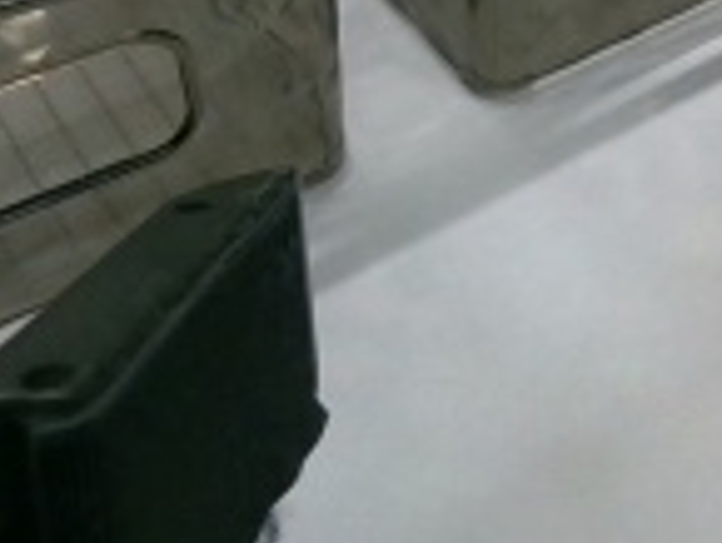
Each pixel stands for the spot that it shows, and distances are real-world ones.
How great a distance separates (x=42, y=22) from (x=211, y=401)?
11.8cm

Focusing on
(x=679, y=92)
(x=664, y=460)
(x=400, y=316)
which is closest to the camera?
(x=664, y=460)

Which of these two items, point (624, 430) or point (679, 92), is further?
point (679, 92)

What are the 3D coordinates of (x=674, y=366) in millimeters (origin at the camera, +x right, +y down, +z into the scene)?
(64, 20, 219)

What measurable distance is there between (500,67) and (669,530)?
0.116 meters

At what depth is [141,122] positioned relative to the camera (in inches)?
10.35

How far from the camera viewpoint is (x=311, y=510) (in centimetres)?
20.9

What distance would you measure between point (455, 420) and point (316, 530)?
0.032 metres

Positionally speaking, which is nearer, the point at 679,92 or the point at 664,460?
the point at 664,460

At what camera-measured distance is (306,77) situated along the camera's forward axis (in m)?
0.223

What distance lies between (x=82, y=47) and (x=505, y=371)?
0.098 meters

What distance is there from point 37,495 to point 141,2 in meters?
0.133

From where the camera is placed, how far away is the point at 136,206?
225 mm

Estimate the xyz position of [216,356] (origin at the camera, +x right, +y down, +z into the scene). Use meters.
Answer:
(-0.009, 0.006, 0.081)

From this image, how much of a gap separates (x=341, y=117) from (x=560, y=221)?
0.053 m

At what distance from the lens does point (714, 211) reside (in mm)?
240

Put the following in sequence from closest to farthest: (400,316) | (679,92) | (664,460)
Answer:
(664,460) < (400,316) < (679,92)

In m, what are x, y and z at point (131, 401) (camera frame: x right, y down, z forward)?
(-0.013, 0.007, 0.071)

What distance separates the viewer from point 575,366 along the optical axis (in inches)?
8.70

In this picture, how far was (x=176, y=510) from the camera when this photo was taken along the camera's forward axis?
0.253 ft

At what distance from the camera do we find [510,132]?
10.19 inches

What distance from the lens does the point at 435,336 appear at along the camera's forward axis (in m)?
0.228
